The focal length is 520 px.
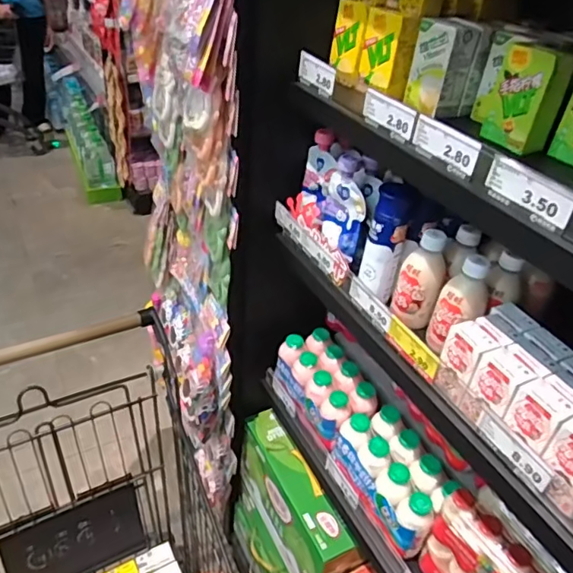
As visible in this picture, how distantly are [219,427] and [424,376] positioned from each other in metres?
0.63

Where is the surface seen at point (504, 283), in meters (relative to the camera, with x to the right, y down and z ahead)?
(0.273, -0.004, 0.655)

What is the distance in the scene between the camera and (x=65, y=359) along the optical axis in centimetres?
209.9

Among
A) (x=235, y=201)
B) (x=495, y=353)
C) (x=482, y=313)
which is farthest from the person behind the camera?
(x=235, y=201)

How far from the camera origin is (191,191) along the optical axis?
0.95 m

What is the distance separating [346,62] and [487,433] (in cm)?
53.0

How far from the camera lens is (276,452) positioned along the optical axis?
1.11 m

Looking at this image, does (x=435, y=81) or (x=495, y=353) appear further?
(x=435, y=81)

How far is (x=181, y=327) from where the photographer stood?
1202 mm

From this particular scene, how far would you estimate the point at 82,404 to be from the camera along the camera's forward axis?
834mm

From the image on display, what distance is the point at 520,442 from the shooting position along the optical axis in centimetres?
53.3

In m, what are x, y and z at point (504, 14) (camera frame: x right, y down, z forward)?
(0.286, -0.358, 0.688)

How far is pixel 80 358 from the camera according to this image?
2081 millimetres

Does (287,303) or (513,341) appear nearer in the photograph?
(513,341)

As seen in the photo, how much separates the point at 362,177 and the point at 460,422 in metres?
0.36

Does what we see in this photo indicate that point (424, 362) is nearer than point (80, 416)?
Yes

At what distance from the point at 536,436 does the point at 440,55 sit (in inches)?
17.84

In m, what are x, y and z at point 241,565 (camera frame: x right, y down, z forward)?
(-0.117, 0.723, 1.354)

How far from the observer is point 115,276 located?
2469mm

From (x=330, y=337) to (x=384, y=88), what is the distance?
0.52 metres

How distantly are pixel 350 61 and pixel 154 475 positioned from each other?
2.563 ft

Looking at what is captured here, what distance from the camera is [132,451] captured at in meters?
0.92

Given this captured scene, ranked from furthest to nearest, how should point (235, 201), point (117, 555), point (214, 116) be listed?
1. point (117, 555)
2. point (235, 201)
3. point (214, 116)
